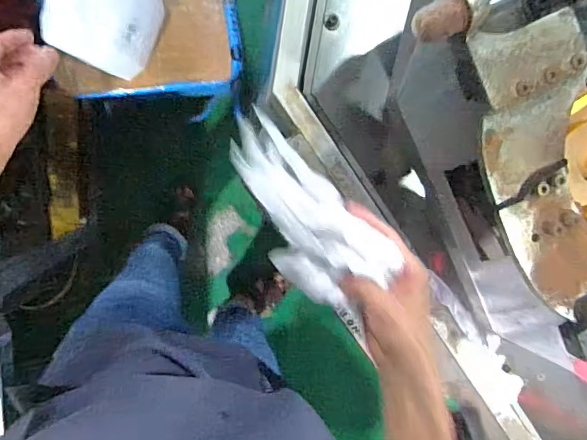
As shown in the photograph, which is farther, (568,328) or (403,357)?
(568,328)

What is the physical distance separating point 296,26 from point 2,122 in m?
0.354

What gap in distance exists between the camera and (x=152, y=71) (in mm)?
852

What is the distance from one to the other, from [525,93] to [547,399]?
733 mm

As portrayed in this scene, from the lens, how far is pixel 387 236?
0.394m

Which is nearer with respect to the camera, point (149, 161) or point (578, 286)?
point (578, 286)

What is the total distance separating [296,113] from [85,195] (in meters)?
0.883

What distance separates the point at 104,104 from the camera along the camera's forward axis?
1.190 metres

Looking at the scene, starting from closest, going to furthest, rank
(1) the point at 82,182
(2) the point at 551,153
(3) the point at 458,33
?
1. (3) the point at 458,33
2. (2) the point at 551,153
3. (1) the point at 82,182

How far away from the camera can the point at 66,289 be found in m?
1.220

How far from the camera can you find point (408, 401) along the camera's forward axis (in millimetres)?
382

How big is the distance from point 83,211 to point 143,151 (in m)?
0.238

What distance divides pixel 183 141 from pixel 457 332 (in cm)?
97.0

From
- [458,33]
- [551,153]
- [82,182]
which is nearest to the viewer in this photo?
[458,33]

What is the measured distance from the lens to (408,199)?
69.9cm

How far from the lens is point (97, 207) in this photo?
49.01 inches

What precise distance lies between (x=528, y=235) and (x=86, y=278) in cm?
116.3

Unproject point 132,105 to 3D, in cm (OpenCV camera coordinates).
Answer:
(-45.8, -32.9, 122.4)

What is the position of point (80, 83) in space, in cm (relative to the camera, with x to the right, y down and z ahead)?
(-42.1, -27.1, 84.8)

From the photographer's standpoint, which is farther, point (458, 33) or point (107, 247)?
point (107, 247)

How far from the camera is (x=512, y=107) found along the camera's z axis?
405 mm

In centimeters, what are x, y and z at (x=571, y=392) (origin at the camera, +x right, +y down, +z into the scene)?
(51.4, 31.6, 82.1)

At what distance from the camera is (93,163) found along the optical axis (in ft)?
4.000
